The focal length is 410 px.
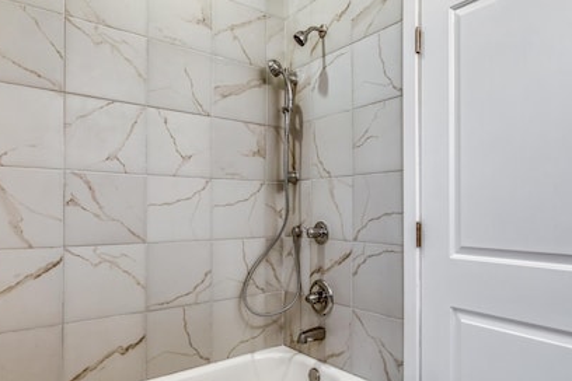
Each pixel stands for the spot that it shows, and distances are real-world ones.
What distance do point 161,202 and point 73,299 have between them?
18.7 inches

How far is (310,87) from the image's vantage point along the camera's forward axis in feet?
6.43

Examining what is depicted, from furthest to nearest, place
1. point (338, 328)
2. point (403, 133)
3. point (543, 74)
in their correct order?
point (338, 328) > point (403, 133) > point (543, 74)

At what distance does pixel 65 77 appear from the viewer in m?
1.62

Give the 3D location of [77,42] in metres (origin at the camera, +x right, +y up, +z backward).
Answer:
(-0.75, 0.54, -1.64)

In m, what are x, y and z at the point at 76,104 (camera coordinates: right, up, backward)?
(-0.76, 0.31, -1.63)

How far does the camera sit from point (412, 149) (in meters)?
1.42

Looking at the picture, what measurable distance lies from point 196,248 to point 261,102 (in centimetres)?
77

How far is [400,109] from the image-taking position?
59.1 inches

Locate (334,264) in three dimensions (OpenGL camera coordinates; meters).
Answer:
(0.22, -0.33, -1.78)

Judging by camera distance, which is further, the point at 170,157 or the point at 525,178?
the point at 170,157

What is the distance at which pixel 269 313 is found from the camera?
79.3 inches

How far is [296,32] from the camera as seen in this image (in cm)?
199

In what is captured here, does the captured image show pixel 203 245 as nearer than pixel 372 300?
No

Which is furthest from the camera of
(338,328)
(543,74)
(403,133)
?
(338,328)

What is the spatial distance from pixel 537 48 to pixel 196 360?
1766 mm

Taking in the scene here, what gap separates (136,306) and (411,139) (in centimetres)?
127

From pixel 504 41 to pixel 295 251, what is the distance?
4.21ft

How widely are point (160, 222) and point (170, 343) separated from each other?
0.52 metres

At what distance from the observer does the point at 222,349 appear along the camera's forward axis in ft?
6.22

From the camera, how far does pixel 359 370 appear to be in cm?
163

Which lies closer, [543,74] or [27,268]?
[543,74]

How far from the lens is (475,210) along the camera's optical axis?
122 cm
